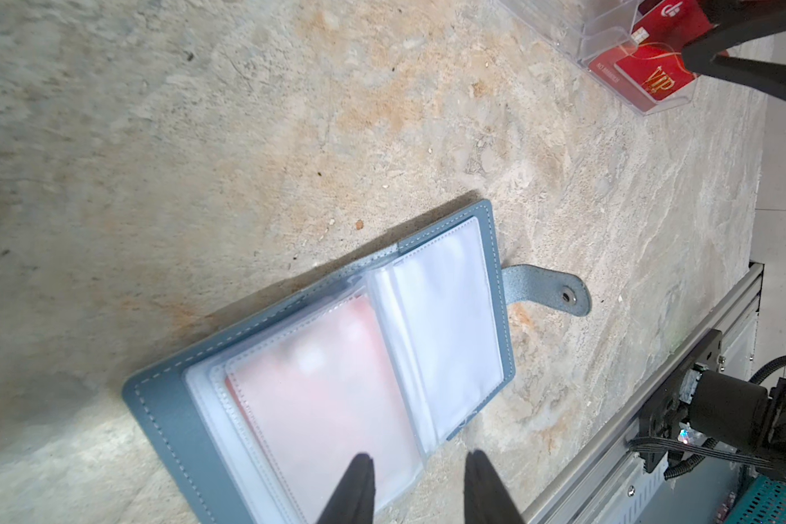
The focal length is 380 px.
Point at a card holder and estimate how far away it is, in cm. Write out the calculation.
Pixel: (371, 363)
Edge pixels: (182, 489), (541, 269)
Span in pixels = √((541 − 182)² + (489 − 269)²) = 421 px
Real span ≈ 17.7 cm
Depth = focal length × real span ÷ span in pixels = 380 × 17.7 ÷ 421 = 16.0 cm
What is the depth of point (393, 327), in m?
0.16
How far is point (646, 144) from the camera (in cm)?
30.2
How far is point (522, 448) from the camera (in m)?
0.25
